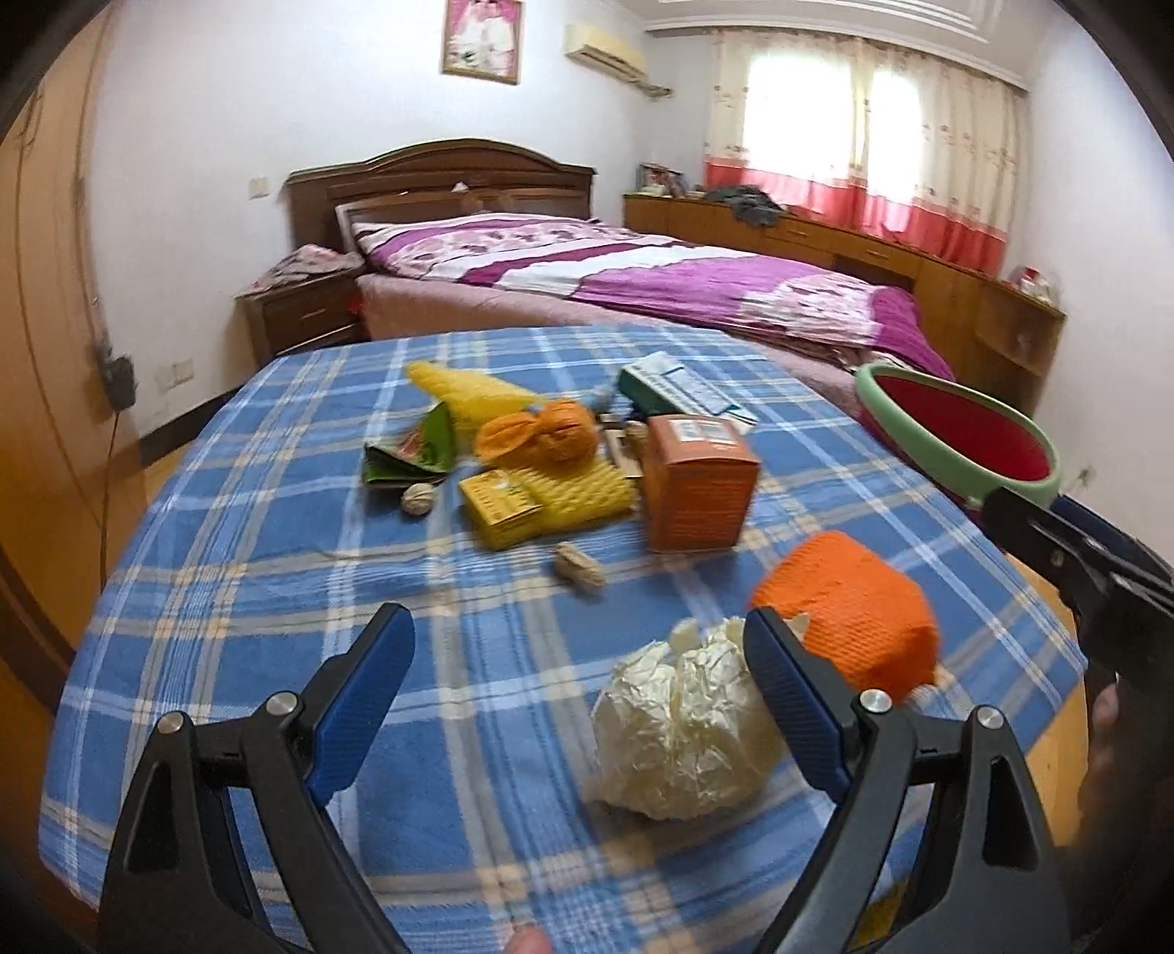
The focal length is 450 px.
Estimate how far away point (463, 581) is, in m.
0.188
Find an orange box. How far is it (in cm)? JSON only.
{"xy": [698, 465], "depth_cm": 18.4}
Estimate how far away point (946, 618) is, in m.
0.167
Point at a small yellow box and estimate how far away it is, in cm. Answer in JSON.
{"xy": [503, 511], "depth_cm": 20.4}
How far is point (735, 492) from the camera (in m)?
0.191
